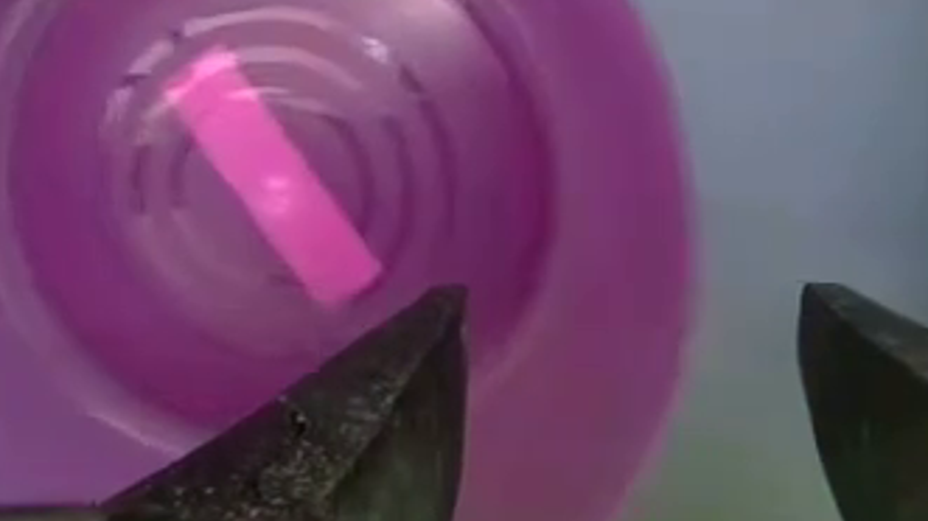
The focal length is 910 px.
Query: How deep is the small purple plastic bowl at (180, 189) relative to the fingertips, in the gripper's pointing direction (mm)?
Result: 28
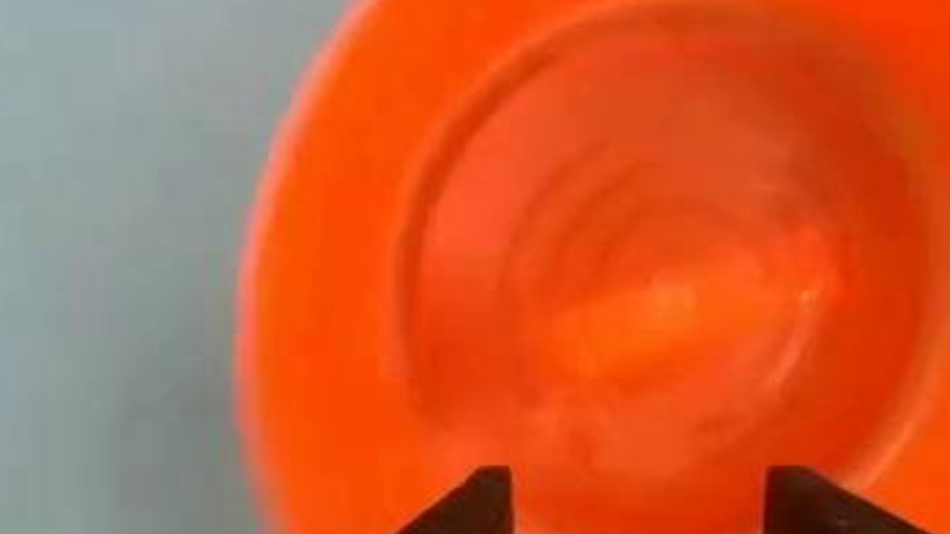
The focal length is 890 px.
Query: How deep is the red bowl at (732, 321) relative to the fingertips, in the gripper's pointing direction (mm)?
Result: 38
